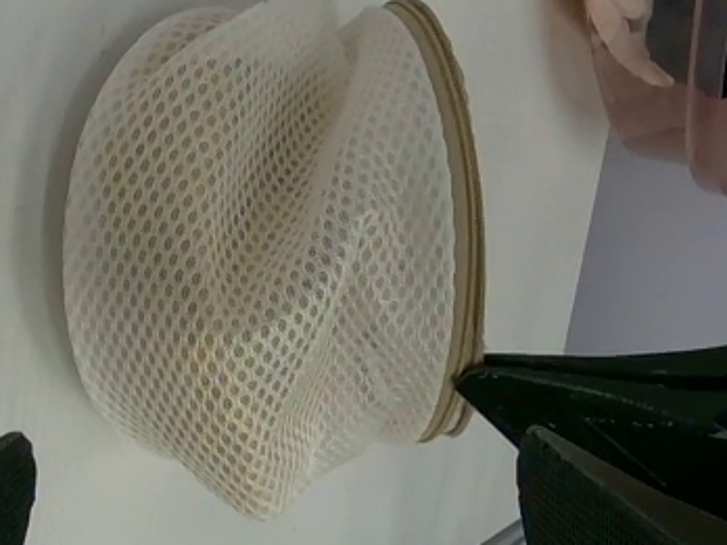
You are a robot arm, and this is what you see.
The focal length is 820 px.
What's the depth to point (696,449)? -> 9.3 inches
What's the camera depth reading for point (180,318)? -> 9.3 inches
At what distance from the camera does point (723,356) appear? -> 9.9 inches
